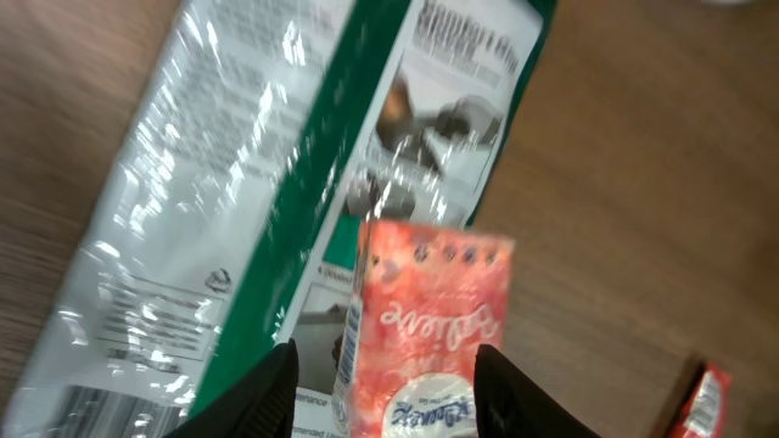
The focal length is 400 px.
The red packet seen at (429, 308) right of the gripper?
yes
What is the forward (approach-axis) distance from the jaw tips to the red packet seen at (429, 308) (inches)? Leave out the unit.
1.3
